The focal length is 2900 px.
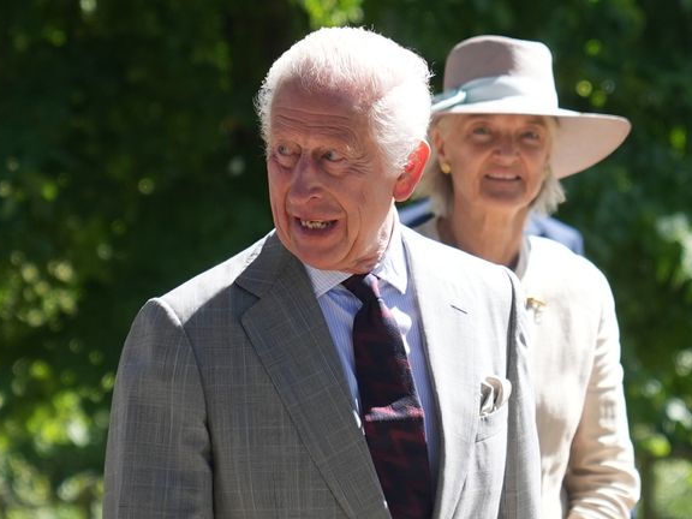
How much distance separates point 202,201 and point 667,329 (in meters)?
2.28

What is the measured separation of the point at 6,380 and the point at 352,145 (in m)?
7.35

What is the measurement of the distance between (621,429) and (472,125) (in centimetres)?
94

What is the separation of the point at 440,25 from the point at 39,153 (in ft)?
5.00

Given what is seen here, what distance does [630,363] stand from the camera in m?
11.3

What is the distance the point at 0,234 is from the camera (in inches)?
428

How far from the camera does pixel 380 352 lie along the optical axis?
4586mm

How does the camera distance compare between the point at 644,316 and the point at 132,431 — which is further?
the point at 644,316

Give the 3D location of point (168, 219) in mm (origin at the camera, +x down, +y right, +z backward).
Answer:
(-161, -710, -11621)

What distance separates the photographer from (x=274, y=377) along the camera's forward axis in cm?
439

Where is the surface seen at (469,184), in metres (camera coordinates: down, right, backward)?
(-0.17, 0.28, -6.59)

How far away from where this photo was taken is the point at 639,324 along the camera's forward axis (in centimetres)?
1272

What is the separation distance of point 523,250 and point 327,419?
224cm

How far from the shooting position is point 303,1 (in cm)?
1147

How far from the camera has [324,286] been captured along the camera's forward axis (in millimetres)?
4664

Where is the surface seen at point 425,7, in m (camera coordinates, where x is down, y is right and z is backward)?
(-0.91, 0.29, -10.52)

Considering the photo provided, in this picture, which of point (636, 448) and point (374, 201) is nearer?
point (374, 201)

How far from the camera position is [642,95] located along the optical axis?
11.9 m

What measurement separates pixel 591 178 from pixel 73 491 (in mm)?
6547

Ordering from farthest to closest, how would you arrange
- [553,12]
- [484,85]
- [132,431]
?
1. [553,12]
2. [484,85]
3. [132,431]

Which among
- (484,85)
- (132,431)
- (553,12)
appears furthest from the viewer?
(553,12)

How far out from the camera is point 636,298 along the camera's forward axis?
12.4 m

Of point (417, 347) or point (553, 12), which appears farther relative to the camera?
point (553, 12)
